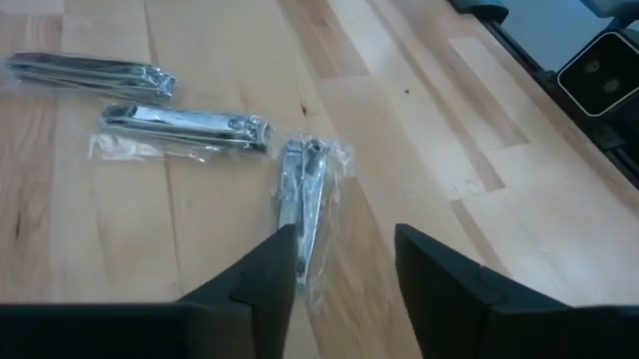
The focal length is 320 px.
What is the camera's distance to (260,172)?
15.7 cm

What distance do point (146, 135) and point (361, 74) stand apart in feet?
0.445

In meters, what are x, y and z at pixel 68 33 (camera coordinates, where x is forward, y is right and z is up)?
(0.181, -0.143, 0.085)

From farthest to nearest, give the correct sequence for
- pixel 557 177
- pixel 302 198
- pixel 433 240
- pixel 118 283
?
pixel 557 177
pixel 302 198
pixel 118 283
pixel 433 240

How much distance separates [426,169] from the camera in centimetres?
18.0

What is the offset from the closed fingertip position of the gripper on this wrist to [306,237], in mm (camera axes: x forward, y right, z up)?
(26, -17, -4)

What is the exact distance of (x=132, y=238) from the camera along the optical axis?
0.419 feet

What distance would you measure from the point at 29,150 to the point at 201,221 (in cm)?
8.2

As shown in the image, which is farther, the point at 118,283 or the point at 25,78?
the point at 25,78

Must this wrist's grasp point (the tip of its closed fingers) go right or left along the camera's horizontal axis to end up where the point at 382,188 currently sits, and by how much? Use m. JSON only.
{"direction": "right", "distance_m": 0.021}

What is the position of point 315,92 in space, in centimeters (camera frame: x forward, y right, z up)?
(19.6, -0.4, 5.5)

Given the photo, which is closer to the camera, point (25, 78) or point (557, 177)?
point (25, 78)

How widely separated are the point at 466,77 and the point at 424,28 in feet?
0.198

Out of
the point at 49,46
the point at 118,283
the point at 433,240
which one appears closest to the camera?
the point at 433,240

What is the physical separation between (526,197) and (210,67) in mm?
198

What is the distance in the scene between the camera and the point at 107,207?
132mm

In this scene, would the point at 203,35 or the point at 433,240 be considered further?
the point at 203,35

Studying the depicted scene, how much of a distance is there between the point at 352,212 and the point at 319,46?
5.05 inches

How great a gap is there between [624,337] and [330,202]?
0.123 meters

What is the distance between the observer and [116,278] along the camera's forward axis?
119 mm

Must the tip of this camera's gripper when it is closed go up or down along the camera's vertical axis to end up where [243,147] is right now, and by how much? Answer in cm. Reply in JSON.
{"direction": "up", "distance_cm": 3.6}

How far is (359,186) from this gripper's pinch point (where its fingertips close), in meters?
0.058

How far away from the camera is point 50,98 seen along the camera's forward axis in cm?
15.5

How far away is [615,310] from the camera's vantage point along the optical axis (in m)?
0.036

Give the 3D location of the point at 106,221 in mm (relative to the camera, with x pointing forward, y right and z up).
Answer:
(129, -87, -16)

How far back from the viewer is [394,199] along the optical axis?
0.165m

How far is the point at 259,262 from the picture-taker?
74 millimetres
